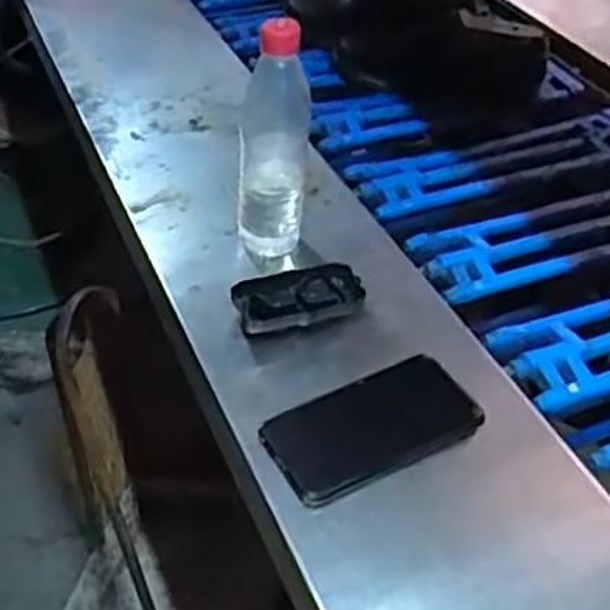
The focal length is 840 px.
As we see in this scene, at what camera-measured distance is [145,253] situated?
0.794m

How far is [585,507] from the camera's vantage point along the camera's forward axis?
2.061 ft

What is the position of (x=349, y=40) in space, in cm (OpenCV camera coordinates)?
(6.3, -37.8, 118.4)

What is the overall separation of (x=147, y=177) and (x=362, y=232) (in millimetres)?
244

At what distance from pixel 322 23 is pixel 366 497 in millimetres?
829

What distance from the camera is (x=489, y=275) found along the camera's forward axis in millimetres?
862

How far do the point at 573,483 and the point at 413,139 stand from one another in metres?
0.583

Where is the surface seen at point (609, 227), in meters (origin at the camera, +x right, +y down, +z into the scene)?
(0.333, -0.087, 0.954)

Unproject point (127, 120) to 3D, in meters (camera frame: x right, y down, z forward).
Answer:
(-0.211, -0.220, 0.973)

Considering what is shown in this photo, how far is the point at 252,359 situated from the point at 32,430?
1.016 m

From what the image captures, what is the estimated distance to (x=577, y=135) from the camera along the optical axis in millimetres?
1089

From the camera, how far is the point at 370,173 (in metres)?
0.999

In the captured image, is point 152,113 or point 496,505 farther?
point 152,113

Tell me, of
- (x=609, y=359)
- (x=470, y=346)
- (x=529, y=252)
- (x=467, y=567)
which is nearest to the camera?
(x=467, y=567)

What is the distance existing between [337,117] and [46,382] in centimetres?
83.2

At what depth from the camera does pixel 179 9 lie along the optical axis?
126.5cm

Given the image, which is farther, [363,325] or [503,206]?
[503,206]

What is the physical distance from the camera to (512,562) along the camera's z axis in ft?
1.974

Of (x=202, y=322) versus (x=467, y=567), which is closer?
(x=467, y=567)

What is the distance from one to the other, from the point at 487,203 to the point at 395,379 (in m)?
0.355

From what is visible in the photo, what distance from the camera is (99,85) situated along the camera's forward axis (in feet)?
3.392

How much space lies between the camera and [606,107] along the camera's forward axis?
3.696 ft

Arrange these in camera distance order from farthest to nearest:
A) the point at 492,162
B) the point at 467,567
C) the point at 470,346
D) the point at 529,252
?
the point at 492,162 → the point at 529,252 → the point at 470,346 → the point at 467,567
